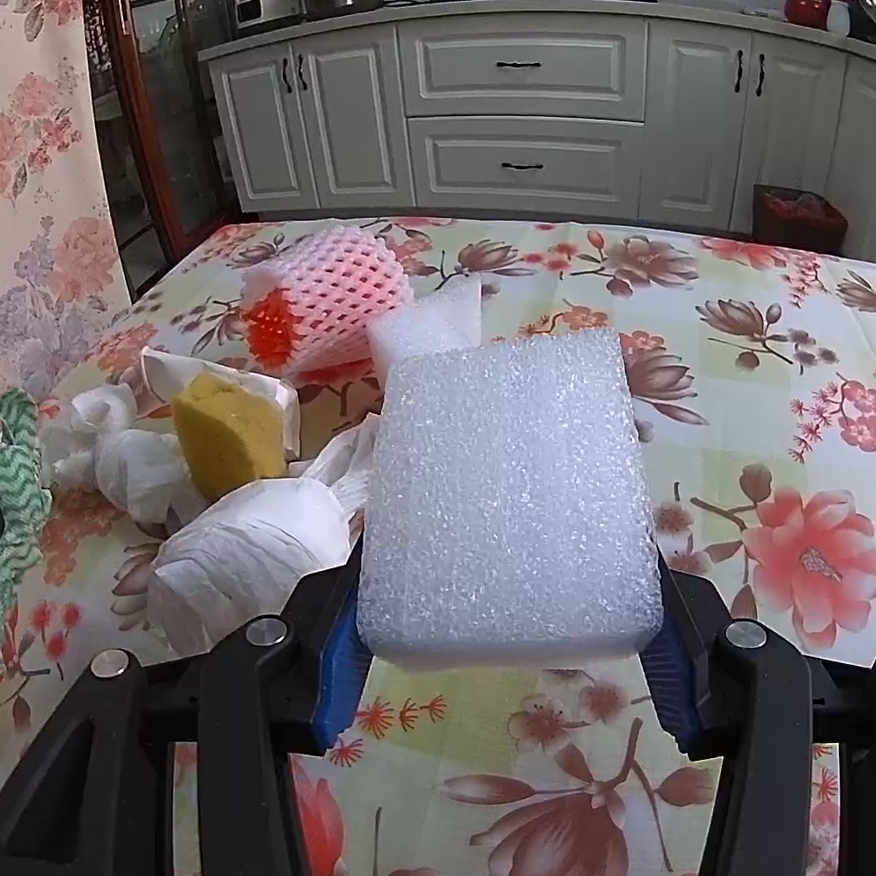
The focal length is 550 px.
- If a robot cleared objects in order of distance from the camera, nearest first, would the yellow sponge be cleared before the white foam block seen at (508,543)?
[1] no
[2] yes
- [1]
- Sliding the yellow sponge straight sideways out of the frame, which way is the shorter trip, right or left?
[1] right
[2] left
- [2]
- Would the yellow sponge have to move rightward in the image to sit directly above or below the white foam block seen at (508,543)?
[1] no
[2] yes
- [2]
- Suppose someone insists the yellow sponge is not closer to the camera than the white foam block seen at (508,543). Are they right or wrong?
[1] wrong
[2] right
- [2]
